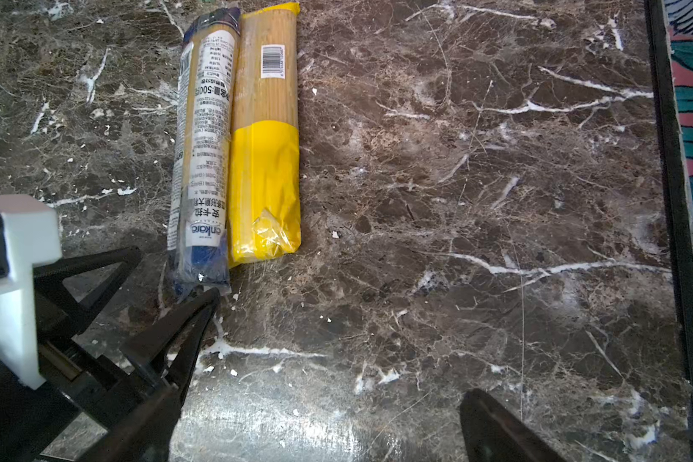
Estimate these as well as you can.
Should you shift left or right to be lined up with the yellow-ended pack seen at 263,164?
Left!
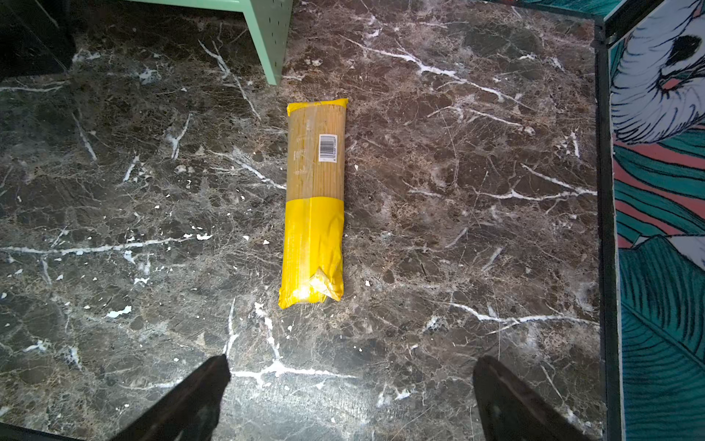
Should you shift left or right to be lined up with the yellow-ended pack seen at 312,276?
Left!
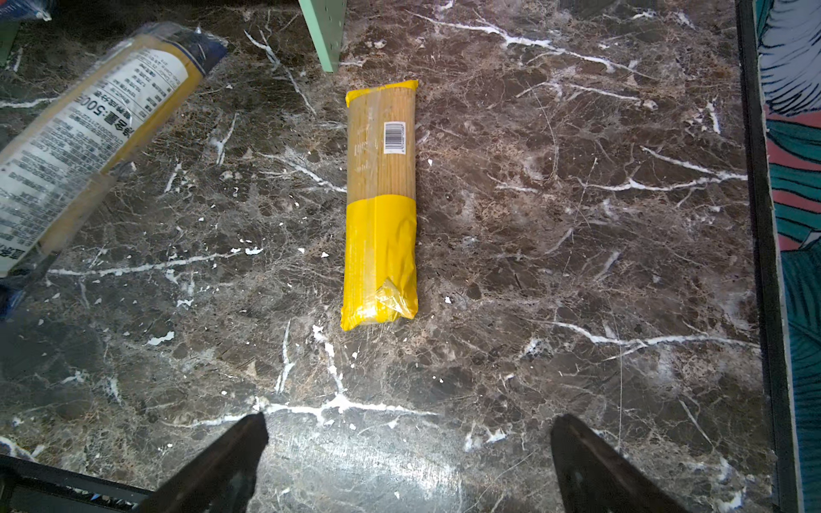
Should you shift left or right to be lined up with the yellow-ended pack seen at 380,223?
Left!
